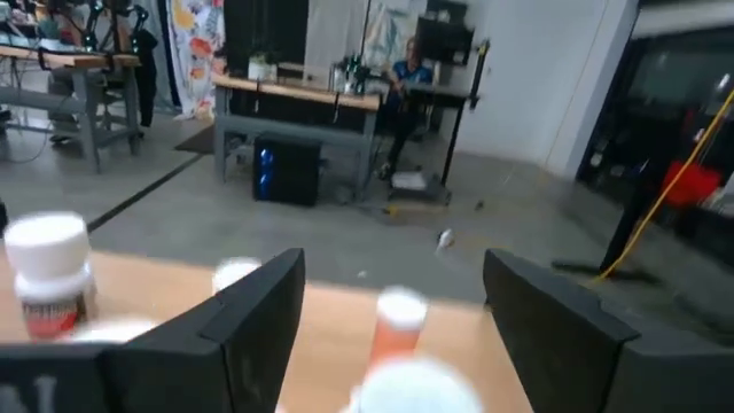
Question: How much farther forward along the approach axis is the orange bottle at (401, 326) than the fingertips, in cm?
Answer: 5.9 centimetres.

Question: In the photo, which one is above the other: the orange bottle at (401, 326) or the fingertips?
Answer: The fingertips.

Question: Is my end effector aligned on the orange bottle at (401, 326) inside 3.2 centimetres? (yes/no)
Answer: No.

